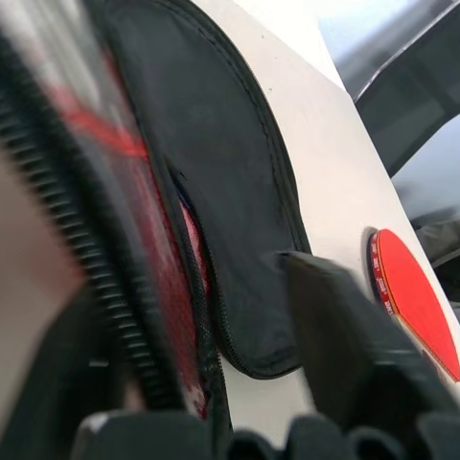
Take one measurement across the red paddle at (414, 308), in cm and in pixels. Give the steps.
Physical size ≈ 18.6 cm
Edge pixels: (371, 236), (458, 380)
Size in the image = sqrt((458 - 371)^2 + (380 - 236)^2) = 168 px
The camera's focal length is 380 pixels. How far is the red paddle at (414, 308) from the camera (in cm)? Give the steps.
Depth = focal length * physical size / size in the image = 380 * 18.6 / 168 = 42.1 cm
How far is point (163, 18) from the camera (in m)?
0.26
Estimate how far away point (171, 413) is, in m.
0.06
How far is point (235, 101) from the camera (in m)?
0.29
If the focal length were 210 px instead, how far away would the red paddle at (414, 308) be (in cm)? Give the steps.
Depth = focal length * physical size / size in the image = 210 * 18.6 / 168 = 23.3 cm
